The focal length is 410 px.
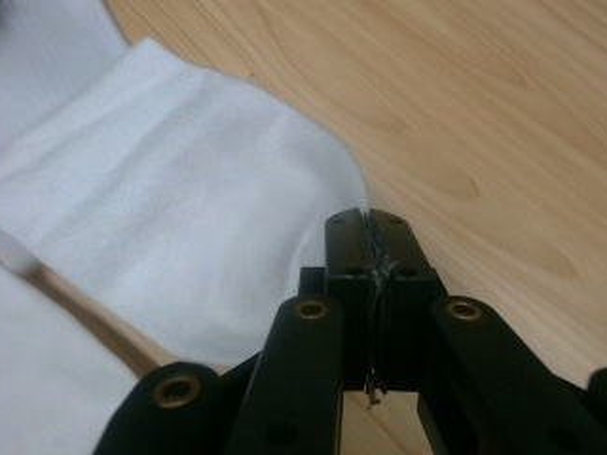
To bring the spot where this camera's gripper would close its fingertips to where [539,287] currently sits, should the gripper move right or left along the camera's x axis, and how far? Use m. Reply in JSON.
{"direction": "right", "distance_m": 0.080}

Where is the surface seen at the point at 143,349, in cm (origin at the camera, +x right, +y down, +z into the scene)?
(-5.6, 4.3, 14.8)

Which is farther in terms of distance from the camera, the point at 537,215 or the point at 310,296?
the point at 537,215

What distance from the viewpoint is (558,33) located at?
20.2cm

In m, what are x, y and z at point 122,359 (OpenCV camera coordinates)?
(-0.064, 0.047, 0.148)

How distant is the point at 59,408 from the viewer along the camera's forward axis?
5.59 inches

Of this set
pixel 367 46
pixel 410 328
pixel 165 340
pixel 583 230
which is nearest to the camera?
pixel 410 328

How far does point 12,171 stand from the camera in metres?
0.170

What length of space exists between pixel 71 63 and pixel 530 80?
0.213 meters

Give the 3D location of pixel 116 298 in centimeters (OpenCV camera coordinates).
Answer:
(-6.8, 2.6, 15.3)

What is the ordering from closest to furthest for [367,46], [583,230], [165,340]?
1. [165,340]
2. [583,230]
3. [367,46]

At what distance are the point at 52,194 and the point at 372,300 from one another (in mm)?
145

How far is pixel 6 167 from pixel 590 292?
9.44 inches

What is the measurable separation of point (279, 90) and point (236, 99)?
0.80 inches

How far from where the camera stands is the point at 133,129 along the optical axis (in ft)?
0.581

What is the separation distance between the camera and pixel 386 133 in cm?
18.0

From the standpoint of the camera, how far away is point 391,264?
3.11 inches

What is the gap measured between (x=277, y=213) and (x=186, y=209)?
0.035 meters

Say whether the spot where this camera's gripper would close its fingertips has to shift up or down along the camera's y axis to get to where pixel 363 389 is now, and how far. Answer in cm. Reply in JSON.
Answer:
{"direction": "down", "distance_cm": 2.6}

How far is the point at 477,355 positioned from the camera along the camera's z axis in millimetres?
59

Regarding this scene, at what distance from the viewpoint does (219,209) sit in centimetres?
16.2

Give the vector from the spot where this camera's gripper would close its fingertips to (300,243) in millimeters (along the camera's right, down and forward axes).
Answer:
(-15, 0, 49)

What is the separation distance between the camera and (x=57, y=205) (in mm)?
164

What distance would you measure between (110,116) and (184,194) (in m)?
0.052

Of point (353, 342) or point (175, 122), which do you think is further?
point (175, 122)

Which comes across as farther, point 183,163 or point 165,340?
point 183,163

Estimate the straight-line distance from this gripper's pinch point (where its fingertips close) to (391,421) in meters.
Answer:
0.071
